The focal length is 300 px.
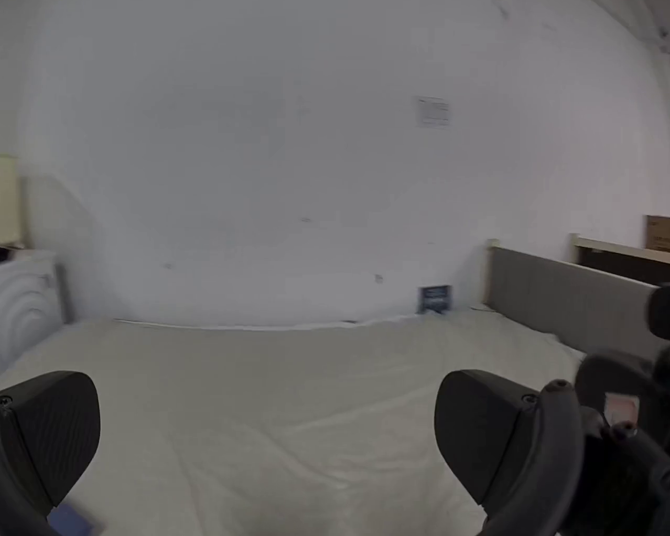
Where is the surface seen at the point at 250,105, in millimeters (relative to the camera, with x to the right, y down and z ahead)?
(-356, -728, 1153)

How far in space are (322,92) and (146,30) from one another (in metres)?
0.979

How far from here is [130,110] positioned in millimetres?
1033

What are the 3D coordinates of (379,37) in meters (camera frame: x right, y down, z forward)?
(0.286, -1.124, 1.194)

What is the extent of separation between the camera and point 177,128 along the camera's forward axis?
3.634 ft

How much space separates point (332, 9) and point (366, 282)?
1381 mm

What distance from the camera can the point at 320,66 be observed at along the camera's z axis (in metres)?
1.174

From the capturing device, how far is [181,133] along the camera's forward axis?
111.7 cm

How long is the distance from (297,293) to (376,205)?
54.9cm

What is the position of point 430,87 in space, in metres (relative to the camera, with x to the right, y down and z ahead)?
(0.530, -0.885, 1.300)

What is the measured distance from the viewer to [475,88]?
4.425ft

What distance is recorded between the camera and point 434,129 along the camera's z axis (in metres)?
1.348

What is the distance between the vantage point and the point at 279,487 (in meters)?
0.493

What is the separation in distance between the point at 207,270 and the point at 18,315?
909 mm

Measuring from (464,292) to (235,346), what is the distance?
1.196 meters

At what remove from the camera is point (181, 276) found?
1.263 meters

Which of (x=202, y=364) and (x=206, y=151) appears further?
(x=206, y=151)

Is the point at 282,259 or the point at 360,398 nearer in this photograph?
the point at 360,398

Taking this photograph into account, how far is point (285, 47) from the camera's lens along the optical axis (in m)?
1.118

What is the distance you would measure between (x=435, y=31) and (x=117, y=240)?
79.41 inches

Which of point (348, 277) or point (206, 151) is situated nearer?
point (206, 151)
